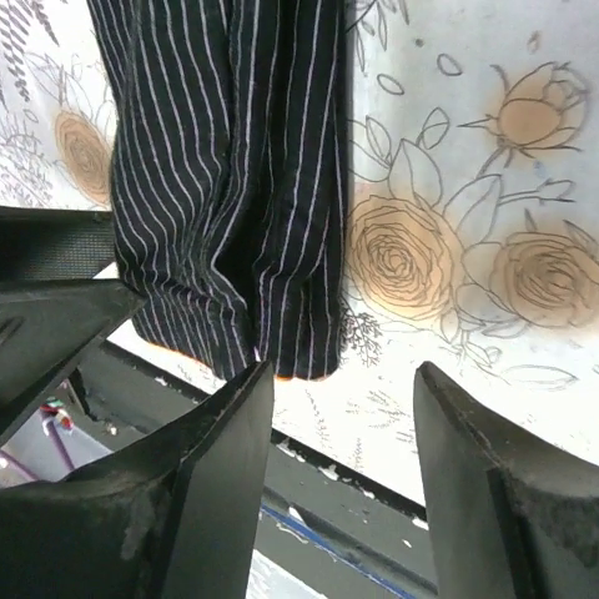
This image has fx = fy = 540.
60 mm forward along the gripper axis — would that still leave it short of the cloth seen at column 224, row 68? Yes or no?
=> no
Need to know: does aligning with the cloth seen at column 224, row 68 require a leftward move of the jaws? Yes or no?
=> yes
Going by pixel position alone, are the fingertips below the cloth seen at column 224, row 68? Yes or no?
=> yes
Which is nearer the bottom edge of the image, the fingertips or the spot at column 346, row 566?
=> the spot at column 346, row 566
